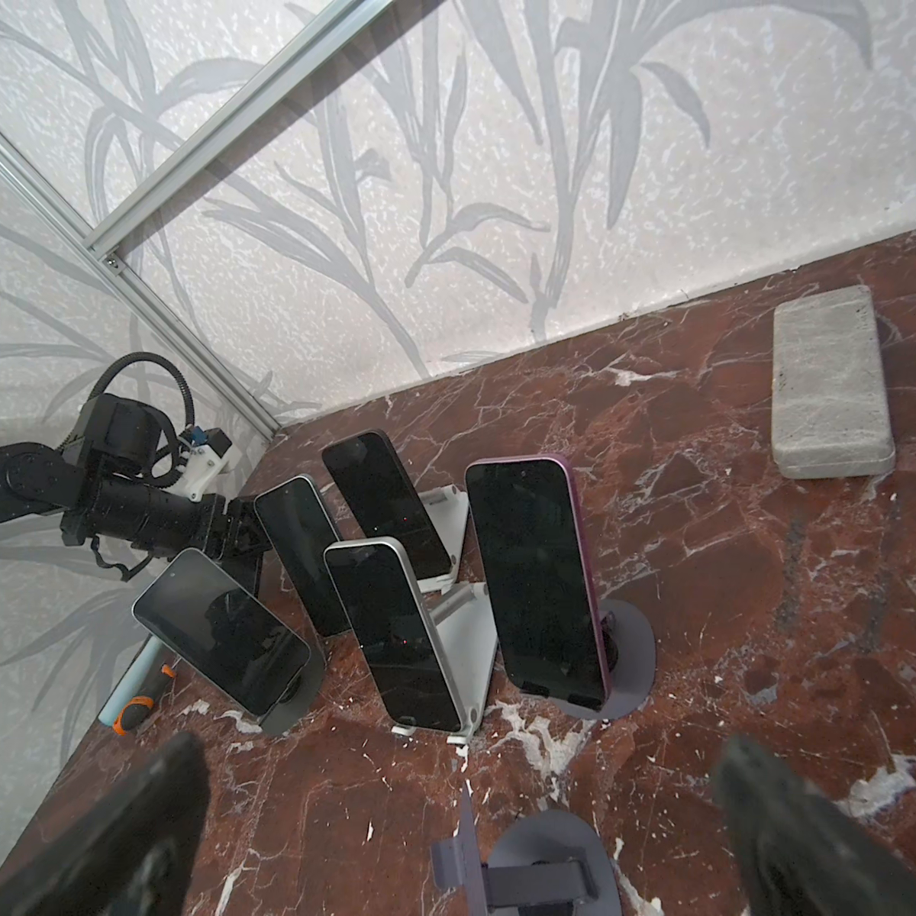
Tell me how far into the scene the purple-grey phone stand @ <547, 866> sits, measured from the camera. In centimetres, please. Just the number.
28

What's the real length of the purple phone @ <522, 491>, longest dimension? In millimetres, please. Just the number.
145

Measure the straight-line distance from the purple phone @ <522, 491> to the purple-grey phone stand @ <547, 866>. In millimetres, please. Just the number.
192

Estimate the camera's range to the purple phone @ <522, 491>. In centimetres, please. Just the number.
30

